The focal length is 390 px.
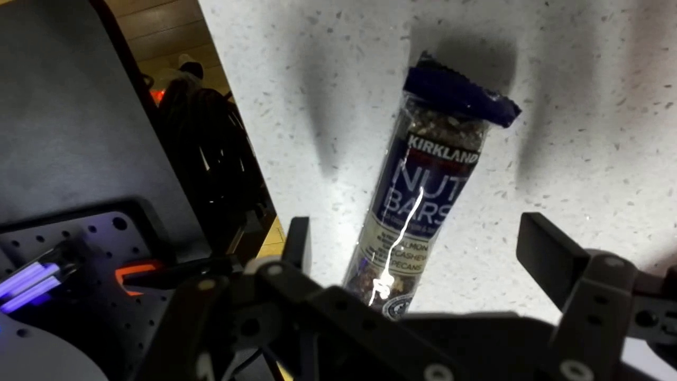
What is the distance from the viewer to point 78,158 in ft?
0.99

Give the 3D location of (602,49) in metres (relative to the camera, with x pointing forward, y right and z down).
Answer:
(0.154, 0.103, -0.056)

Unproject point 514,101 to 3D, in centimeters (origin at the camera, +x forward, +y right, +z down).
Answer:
(16.6, 7.4, -3.8)

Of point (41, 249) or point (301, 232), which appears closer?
point (301, 232)

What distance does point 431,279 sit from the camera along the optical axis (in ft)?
0.70

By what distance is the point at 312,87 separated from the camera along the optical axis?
17.3 centimetres

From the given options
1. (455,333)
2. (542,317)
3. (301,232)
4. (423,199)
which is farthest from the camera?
(542,317)

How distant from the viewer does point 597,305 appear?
92 mm

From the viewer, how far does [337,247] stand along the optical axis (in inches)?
8.27

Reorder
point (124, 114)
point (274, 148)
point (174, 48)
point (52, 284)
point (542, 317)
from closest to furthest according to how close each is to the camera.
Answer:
point (274, 148) < point (542, 317) < point (124, 114) < point (52, 284) < point (174, 48)

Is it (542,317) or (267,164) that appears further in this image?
(542,317)

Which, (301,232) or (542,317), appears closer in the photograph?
(301,232)

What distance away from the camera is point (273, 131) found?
186 mm

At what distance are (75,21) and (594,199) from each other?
0.33m

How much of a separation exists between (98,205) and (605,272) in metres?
0.34

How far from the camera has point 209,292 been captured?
104mm

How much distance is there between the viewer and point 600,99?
0.16 metres

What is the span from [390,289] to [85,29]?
0.845 feet

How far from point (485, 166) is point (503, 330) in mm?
102

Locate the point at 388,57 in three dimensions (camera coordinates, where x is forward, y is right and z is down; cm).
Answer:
(16.4, 2.0, -5.6)

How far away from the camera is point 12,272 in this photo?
313mm

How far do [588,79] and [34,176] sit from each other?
382 millimetres

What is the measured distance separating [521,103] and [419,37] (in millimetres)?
53
